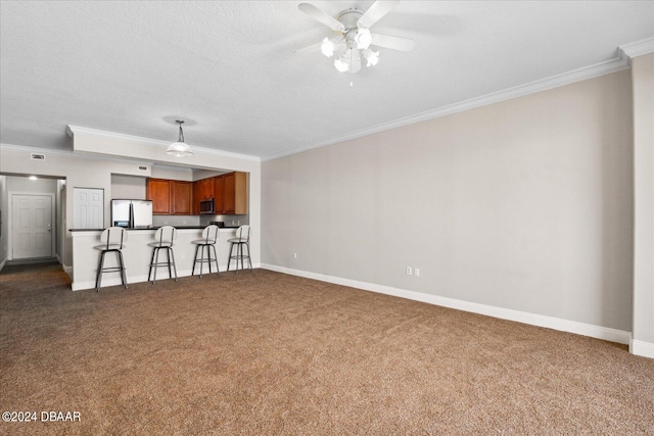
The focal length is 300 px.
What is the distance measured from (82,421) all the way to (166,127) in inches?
161

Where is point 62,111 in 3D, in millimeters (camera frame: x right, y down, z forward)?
(-3463, -1393, 3943)

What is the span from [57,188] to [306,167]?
7926mm

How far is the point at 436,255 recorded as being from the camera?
13.5ft

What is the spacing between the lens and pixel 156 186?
784 cm

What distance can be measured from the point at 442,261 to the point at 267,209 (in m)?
4.24

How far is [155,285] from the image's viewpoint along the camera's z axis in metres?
5.31

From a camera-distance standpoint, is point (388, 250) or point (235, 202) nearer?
point (388, 250)

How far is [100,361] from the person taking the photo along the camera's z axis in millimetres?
2449

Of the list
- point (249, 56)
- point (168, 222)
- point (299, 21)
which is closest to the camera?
point (299, 21)

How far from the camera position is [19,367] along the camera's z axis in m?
2.37

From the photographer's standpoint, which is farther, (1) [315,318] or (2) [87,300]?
(2) [87,300]

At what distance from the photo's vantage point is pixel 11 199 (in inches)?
327

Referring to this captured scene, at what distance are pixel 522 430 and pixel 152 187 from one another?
8.51m

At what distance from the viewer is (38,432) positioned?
1.65 m

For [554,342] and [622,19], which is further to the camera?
[554,342]

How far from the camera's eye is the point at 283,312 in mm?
3742

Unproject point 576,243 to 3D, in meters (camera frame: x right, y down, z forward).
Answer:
(2.52, 0.26, 3.04)

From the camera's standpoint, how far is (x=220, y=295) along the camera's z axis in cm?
460

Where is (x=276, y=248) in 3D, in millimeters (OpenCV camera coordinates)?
(-1133, 687, 6738)

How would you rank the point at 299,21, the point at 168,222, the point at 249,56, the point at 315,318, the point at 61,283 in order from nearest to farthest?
the point at 299,21 → the point at 249,56 → the point at 315,318 → the point at 61,283 → the point at 168,222

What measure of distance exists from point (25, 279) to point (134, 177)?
299cm

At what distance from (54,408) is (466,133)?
15.0 ft
